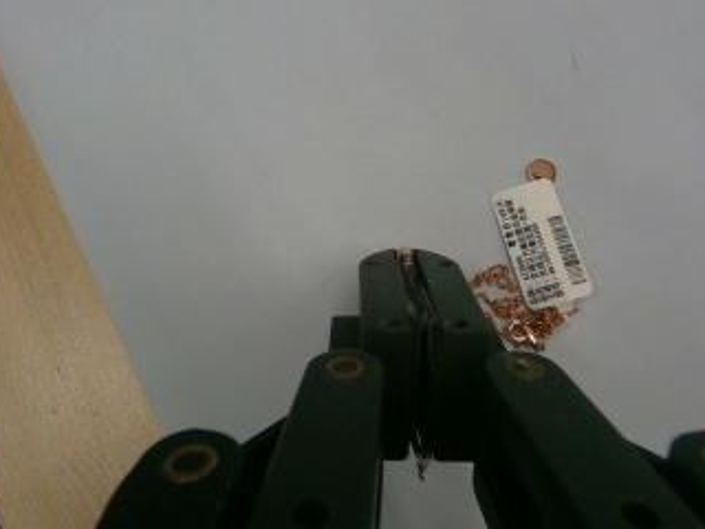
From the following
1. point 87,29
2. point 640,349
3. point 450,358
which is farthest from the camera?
point 87,29

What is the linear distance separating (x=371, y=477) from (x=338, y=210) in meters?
0.08

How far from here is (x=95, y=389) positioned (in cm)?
13.4

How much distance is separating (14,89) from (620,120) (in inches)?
6.50

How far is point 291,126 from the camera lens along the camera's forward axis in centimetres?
12.9

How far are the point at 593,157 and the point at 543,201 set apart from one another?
0.061 feet

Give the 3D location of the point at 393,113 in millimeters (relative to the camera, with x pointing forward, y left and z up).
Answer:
(128, -11, 40)

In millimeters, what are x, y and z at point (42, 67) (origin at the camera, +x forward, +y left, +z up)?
(136, 87, 56)

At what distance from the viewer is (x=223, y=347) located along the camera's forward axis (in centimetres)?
11.8

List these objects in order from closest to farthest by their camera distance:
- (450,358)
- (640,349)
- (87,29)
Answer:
1. (450,358)
2. (640,349)
3. (87,29)

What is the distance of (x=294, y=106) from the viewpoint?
0.426ft

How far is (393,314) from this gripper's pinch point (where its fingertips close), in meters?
0.03

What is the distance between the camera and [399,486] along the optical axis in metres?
0.11

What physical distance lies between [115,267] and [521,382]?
0.10m

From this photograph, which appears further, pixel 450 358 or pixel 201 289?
pixel 201 289

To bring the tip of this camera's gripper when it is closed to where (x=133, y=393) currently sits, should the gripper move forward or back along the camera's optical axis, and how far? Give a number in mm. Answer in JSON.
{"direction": "forward", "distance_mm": 21}

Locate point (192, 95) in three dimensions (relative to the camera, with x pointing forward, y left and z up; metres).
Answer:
(0.132, 0.044, 0.046)

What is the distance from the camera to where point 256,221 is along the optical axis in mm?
124

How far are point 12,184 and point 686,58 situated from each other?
0.20 metres

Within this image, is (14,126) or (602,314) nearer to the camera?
(602,314)

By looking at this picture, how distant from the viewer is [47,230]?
145mm

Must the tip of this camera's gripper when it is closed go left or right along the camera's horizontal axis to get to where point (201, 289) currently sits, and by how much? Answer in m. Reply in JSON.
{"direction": "left", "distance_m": 0.049}

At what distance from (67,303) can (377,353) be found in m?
0.11

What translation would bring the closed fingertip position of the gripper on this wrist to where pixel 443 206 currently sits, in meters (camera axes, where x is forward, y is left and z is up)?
(0.010, -0.012, 0.021)

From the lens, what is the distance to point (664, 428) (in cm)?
10.7

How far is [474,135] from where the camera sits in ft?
0.41
